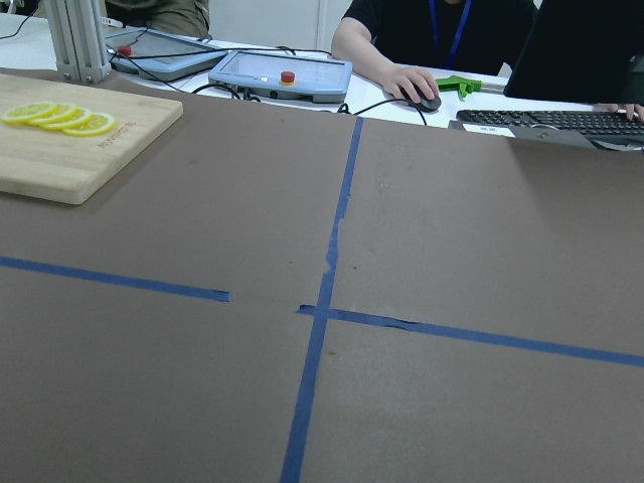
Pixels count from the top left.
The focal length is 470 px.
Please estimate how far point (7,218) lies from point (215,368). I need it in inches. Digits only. 10.0
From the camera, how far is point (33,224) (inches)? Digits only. 15.9
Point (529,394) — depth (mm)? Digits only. 306
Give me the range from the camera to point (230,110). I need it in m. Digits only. 0.645
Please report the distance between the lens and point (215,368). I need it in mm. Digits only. 300
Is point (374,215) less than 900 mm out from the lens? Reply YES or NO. YES
